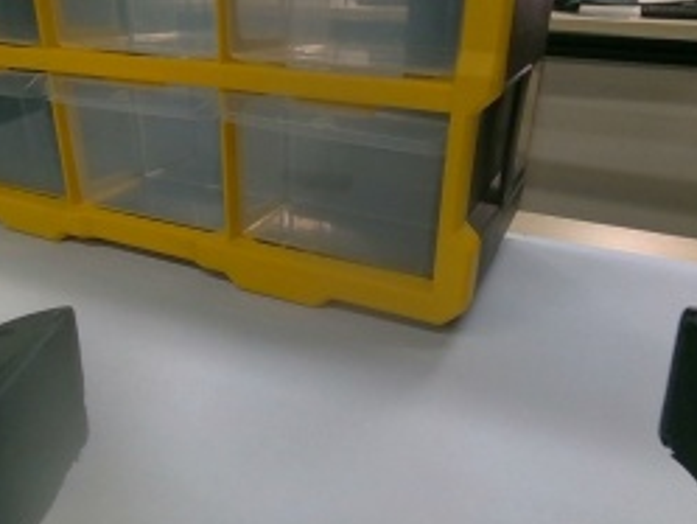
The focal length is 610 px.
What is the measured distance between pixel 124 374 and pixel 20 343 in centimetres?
20.4

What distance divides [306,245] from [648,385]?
0.576ft

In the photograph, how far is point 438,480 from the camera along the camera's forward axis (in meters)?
0.217

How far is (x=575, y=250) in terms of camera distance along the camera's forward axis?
0.396 meters

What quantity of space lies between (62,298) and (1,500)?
0.283 metres

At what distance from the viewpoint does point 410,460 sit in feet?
0.737

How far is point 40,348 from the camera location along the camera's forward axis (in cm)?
7.5

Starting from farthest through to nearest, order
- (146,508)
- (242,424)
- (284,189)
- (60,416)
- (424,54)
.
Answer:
(284,189)
(424,54)
(242,424)
(146,508)
(60,416)

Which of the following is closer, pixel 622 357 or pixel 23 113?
pixel 622 357

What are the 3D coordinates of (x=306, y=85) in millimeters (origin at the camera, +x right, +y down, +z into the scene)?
(-20, -82, 286)

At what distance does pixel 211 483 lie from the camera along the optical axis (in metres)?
0.211

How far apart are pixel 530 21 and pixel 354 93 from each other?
0.091 m

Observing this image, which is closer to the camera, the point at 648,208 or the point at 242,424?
the point at 242,424

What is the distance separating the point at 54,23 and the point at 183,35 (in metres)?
0.089

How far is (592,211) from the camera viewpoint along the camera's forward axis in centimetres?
133.4

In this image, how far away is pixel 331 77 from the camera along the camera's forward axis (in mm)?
281

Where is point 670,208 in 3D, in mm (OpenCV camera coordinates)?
(654, -107, 1274)

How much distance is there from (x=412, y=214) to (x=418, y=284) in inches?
1.35

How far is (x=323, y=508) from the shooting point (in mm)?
203

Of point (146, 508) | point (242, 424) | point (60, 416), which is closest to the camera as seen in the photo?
point (60, 416)

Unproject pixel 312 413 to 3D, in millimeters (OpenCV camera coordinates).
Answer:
(-15, 62, 247)

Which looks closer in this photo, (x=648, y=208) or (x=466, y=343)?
(x=466, y=343)

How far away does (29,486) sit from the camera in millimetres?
72
